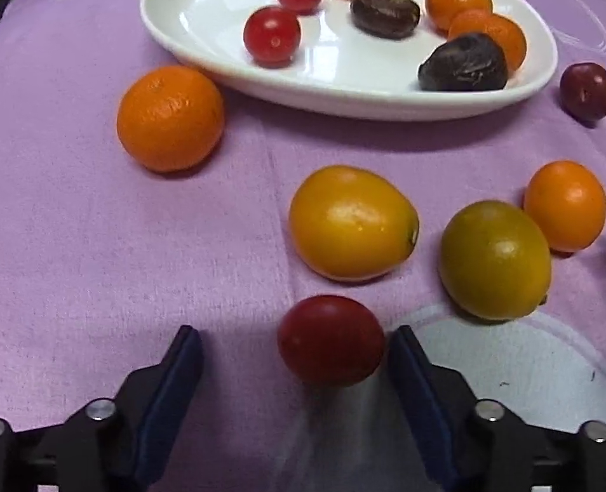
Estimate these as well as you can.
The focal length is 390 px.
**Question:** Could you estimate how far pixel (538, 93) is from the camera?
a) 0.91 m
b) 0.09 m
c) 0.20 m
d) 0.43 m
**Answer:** c)

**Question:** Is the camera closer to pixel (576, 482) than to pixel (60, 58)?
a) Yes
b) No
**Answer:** a)

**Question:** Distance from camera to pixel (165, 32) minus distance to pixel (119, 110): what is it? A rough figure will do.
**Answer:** 0.03 m

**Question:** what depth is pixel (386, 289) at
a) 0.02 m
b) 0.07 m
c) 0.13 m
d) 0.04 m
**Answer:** c)

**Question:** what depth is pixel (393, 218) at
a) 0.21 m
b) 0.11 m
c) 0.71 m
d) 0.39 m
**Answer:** b)

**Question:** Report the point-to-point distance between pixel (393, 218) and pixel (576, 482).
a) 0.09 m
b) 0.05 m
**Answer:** a)

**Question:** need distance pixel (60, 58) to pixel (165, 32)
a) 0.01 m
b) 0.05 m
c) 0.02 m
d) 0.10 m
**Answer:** d)

